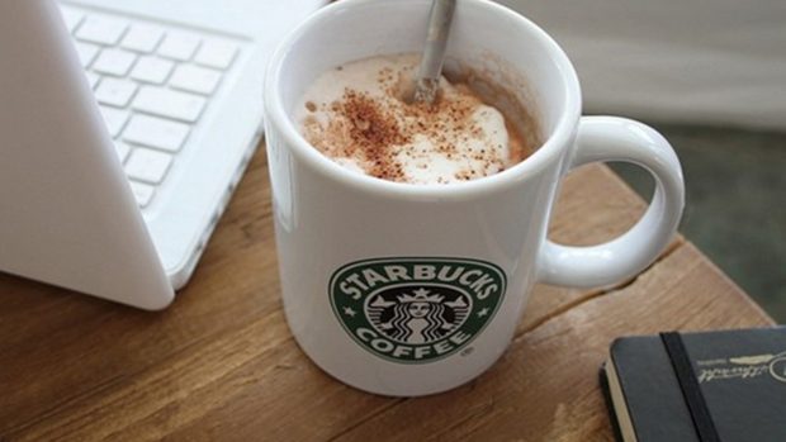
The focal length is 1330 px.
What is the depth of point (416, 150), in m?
0.429
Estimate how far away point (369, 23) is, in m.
0.442
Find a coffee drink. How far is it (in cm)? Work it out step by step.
Location: (408, 128)
Edge pixels: (299, 103), (533, 148)
Size in the image = √((533 - 299)² + (148 - 103)²) = 238 px
Real size ≈ 7.8 cm
Distance = focal length × real size / size in the image = 1330 × 7.8 / 238 = 43.6 cm
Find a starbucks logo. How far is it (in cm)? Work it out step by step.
Location: (416, 304)
Edge pixels: (334, 309), (501, 300)
Size in the image = √((501 - 334)² + (309 - 300)²) = 167 px
Real size ≈ 5.3 cm
Distance = focal length × real size / size in the image = 1330 × 5.3 / 167 = 42.2 cm
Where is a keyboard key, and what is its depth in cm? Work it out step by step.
Location: (169, 103)
Edge pixels: (136, 98), (202, 108)
Size in the image = √((202 - 136)² + (108 - 98)²) = 67 px
Real size ≈ 2.6 cm
Distance = focal length × real size / size in the image = 1330 × 2.6 / 67 = 51.6 cm
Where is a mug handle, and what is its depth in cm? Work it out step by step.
Location: (647, 227)
Edge pixels: (591, 286), (648, 127)
Size in the image = √((648 - 591)² + (286 - 127)²) = 169 px
Real size ≈ 5.6 cm
Distance = focal length × real size / size in the image = 1330 × 5.6 / 169 = 44.1 cm
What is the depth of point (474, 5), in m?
0.437
